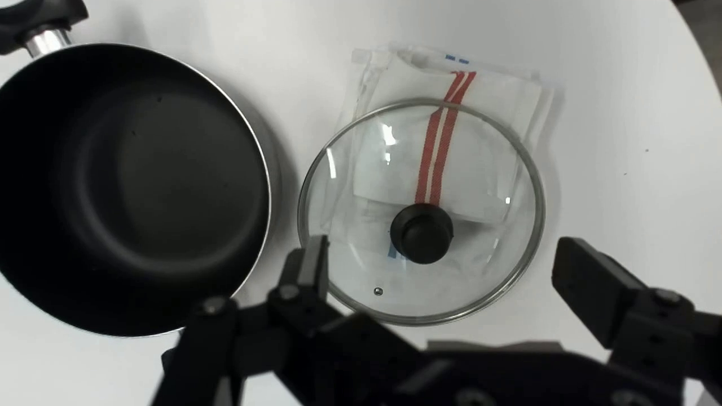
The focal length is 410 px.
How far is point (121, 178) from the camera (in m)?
0.443
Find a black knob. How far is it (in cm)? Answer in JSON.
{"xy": [422, 227], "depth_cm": 40.1}
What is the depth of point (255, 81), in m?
0.429
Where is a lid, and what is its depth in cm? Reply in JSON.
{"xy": [422, 193], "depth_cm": 42.0}
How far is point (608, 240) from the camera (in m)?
0.464
